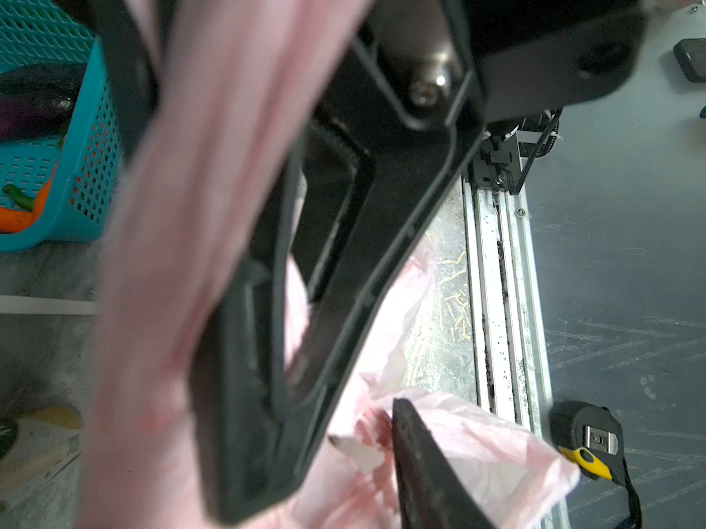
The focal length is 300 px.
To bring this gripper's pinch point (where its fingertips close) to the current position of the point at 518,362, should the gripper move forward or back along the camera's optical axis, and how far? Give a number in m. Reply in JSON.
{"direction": "forward", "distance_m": 0.266}

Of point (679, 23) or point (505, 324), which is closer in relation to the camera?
point (505, 324)

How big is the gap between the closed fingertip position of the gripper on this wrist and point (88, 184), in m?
0.341

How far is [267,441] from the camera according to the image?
0.044 meters

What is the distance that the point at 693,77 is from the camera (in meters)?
0.484

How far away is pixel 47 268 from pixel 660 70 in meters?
0.922

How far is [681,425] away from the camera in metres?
0.370

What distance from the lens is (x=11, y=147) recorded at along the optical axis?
32.9 centimetres

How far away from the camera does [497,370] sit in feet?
1.176

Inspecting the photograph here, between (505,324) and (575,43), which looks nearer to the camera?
(575,43)

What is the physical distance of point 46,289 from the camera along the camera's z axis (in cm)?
31.2

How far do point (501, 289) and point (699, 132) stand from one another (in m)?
0.439

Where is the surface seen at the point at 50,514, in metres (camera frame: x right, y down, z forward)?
(-0.276, 0.213, 0.279)

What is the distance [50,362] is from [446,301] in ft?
1.406

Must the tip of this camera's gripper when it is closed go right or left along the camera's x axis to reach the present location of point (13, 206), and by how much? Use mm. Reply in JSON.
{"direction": "left", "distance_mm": 373}

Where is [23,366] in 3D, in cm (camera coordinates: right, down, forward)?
(-32.9, 9.5, 29.7)

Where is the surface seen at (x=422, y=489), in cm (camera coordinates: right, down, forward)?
(1.4, 4.3, 6.4)

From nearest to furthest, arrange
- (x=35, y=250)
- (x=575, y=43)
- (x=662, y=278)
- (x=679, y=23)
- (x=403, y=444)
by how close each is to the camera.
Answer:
(x=575, y=43) < (x=403, y=444) < (x=35, y=250) < (x=662, y=278) < (x=679, y=23)

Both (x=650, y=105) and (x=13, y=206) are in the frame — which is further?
(x=650, y=105)

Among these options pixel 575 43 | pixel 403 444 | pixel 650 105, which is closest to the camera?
pixel 575 43

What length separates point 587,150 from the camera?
1.435ft

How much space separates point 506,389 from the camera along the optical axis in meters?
0.356

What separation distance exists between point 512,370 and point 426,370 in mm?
107

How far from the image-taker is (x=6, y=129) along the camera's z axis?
0.312 meters

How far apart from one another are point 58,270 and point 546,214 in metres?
0.599

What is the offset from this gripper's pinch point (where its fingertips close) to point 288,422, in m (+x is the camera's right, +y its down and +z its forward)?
(-0.008, -0.023, -0.051)

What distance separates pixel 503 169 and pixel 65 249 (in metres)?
0.537
